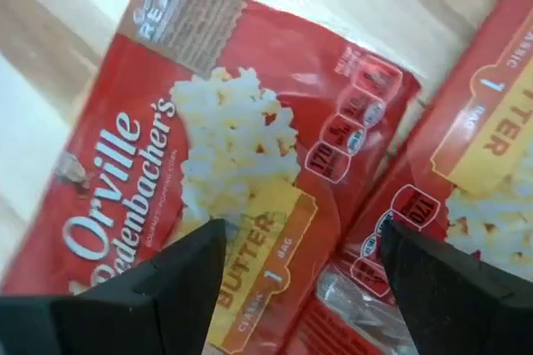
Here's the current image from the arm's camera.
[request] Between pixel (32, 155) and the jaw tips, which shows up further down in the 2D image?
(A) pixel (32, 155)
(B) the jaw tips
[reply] B
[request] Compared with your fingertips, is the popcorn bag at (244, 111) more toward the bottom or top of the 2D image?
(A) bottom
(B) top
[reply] B
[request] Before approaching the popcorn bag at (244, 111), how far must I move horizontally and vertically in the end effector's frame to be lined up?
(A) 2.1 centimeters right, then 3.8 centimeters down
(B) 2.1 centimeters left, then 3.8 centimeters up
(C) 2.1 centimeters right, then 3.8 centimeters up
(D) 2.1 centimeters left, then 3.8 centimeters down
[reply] B
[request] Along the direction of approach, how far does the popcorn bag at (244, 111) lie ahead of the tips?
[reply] 1.9 centimeters
